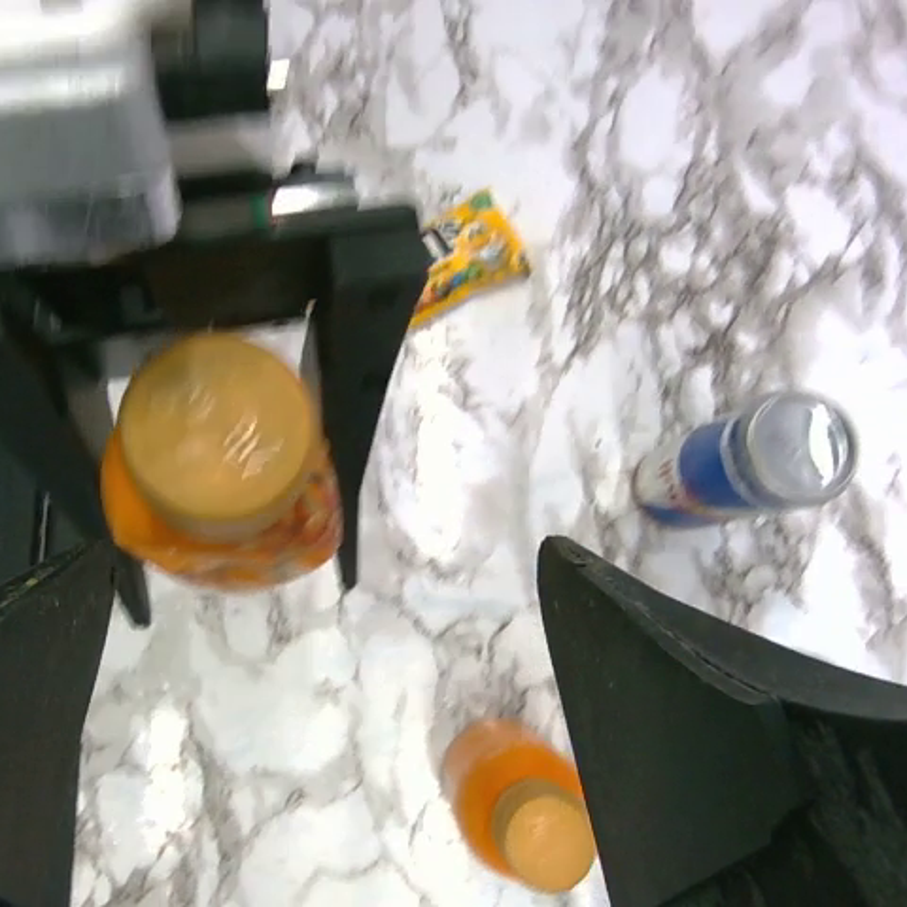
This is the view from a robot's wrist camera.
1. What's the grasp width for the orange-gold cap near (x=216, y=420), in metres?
approx. 0.040 metres
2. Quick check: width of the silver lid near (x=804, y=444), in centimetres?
approx. 4.7 centimetres
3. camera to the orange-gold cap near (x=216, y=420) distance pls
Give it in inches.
approx. 5.7 inches
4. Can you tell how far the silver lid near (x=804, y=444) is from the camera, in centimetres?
approx. 31.3 centimetres
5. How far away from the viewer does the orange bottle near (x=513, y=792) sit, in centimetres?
approx. 31.8 centimetres
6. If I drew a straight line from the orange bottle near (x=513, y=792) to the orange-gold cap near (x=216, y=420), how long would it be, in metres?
approx. 0.249 metres
